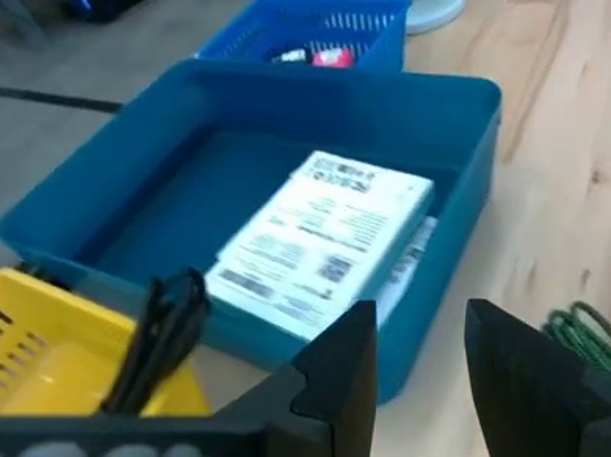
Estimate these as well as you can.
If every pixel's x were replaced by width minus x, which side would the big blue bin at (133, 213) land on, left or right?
Right.
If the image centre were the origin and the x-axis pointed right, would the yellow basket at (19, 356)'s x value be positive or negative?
Negative.
